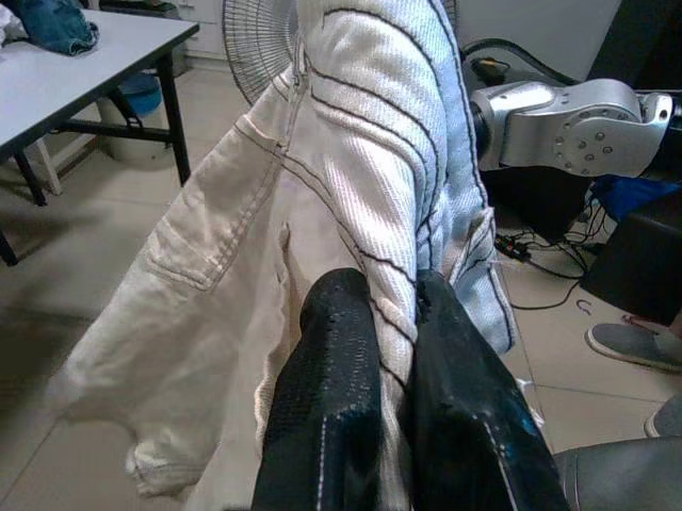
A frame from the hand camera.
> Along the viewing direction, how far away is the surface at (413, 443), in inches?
2.5 in
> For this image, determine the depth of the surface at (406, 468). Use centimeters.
6.5 cm
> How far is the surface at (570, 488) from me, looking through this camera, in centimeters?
39.7 cm
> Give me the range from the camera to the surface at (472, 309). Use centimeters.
14.1 cm
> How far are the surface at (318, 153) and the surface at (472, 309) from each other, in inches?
3.0 in
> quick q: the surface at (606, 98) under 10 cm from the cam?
no
